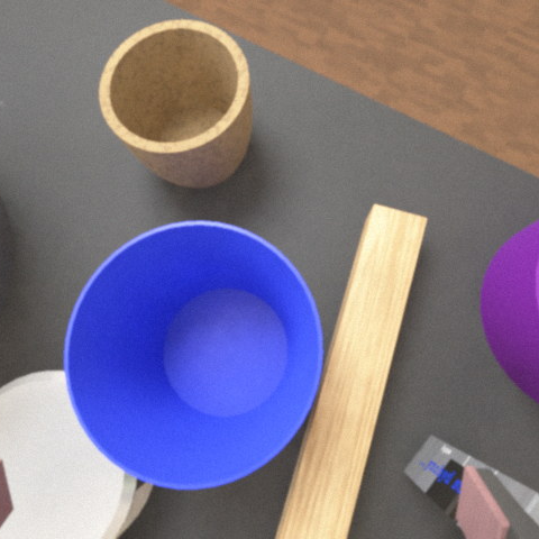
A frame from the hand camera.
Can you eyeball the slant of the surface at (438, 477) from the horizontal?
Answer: 90 degrees
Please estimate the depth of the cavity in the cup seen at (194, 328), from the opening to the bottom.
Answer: 2.7 in
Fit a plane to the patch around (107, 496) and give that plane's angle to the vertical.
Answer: 90 degrees
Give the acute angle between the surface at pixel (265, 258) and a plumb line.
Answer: 9 degrees
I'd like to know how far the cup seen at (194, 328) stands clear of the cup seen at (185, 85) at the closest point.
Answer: 1.8 in
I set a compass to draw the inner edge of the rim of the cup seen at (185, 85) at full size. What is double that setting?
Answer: 2.4 in
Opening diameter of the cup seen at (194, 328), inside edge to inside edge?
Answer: 3.4 in
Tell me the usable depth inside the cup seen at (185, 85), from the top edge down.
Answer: 2.0 in
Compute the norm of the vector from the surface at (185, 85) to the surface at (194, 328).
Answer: 5.4 in
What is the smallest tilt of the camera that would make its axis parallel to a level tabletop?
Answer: 77 degrees
